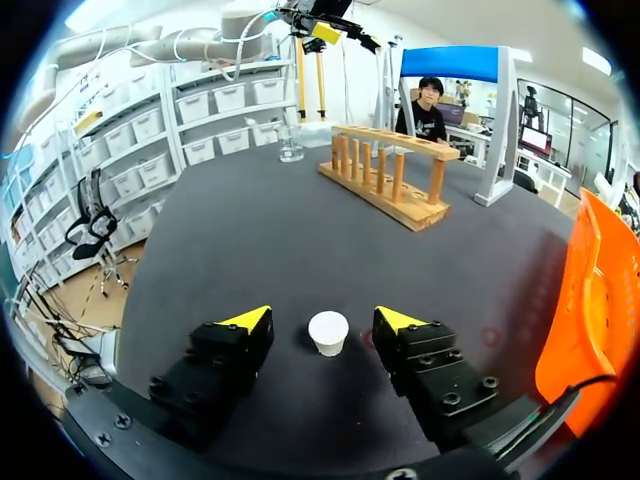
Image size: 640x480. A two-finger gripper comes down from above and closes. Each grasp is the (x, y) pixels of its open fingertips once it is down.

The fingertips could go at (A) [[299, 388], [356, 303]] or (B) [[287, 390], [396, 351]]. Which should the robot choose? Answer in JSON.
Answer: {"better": "A", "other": "slips"}

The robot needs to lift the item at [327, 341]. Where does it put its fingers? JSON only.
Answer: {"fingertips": [[295, 345], [364, 337]]}

